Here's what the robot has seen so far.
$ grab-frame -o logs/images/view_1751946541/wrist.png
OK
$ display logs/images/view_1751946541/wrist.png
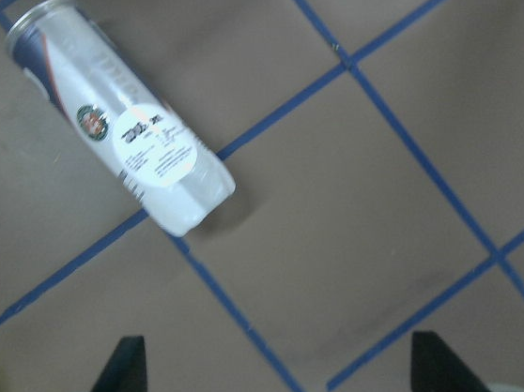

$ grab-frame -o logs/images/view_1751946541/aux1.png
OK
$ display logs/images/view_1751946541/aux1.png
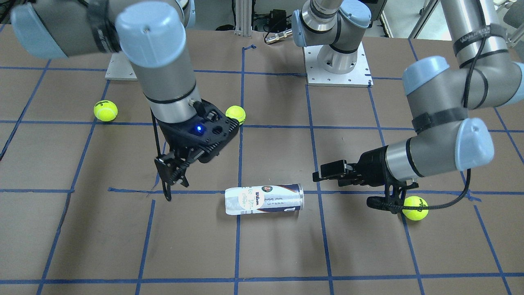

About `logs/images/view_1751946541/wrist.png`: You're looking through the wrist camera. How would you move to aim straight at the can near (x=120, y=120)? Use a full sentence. Aiming the tool tip at the can near (x=120, y=120) without moving forward requires 0.109 metres to the left and 0.091 metres up.
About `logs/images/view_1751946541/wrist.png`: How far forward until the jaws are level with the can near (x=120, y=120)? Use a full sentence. Looking down the gripper's axis, the fingertips are behind the can near (x=120, y=120) by 0.188 metres.
